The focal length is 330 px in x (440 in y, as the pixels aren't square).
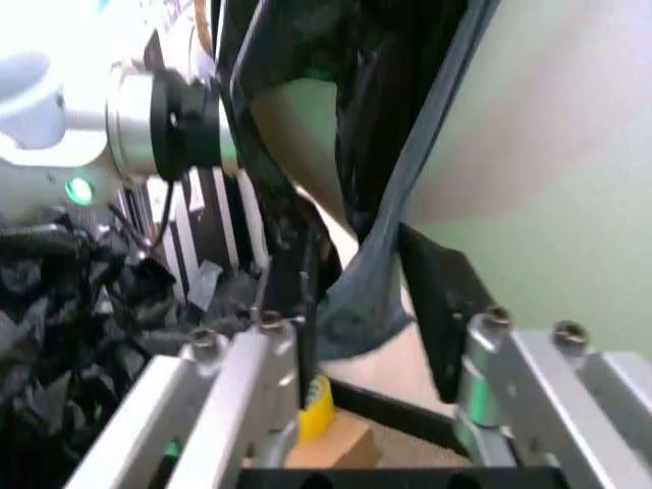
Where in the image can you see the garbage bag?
[377,255]

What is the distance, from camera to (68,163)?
0.24 meters

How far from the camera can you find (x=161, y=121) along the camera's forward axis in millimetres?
252

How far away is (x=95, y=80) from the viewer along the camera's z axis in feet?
0.80

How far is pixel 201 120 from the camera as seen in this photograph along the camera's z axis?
0.881 ft

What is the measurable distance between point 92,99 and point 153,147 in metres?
0.05

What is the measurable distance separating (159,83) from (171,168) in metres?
0.05

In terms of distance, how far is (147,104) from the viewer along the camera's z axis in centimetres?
25.1

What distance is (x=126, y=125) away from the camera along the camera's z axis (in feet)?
0.81

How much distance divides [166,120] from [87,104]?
0.180ft

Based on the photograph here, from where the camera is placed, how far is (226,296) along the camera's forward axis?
914 mm

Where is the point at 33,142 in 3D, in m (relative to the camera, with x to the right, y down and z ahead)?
(-0.210, -0.057, 0.238)

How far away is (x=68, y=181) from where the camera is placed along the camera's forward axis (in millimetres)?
247

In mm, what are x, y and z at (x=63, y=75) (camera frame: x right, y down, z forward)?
(-189, -93, 239)
